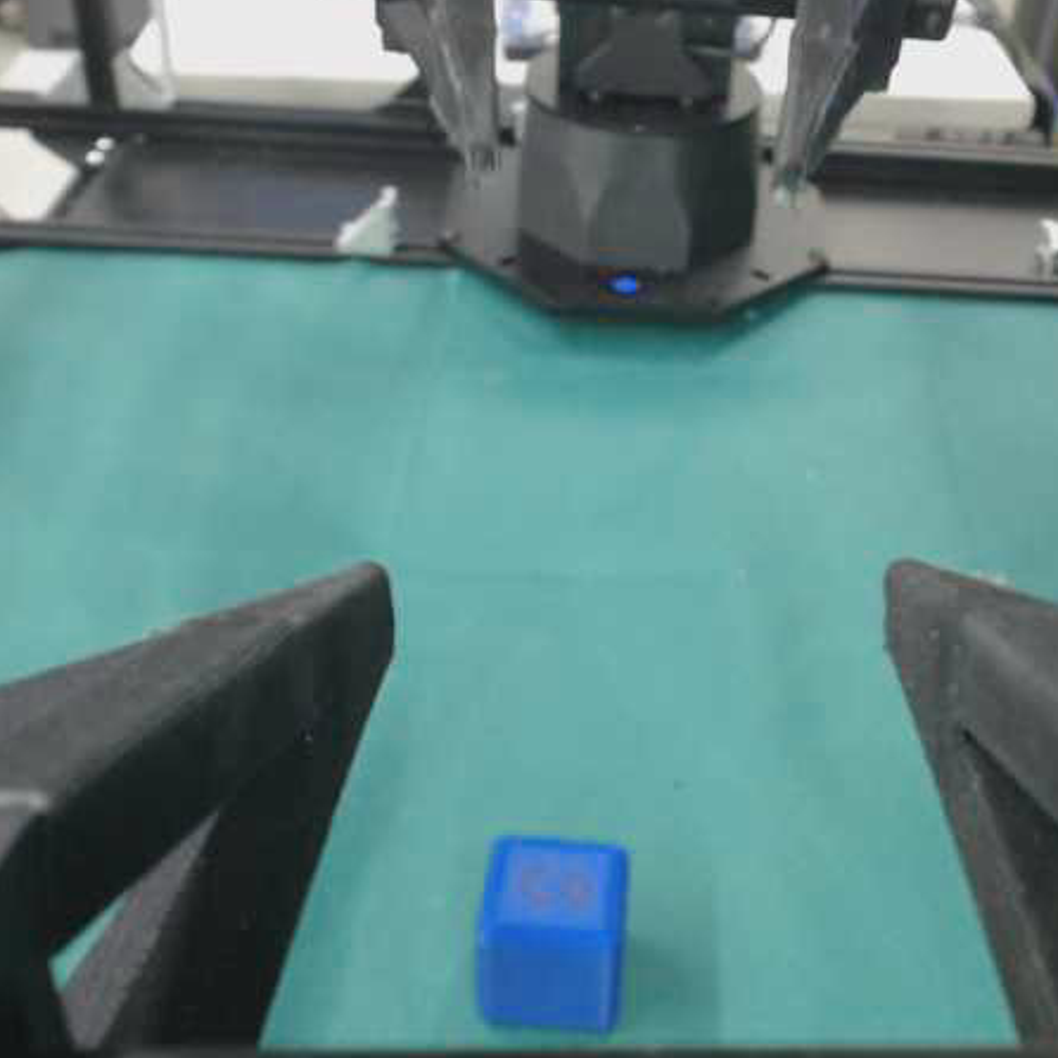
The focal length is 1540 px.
<question>Teleop here, how wide is the blue block so I can set the jaws (centimetres)? Roughly is fine. Spell it out.</question>
<answer>Four centimetres.</answer>
<question>From where this photo was taken, how far away is the blue block (centimetres)? Roughly is fine. Spell it out.</question>
<answer>Forty-one centimetres.</answer>
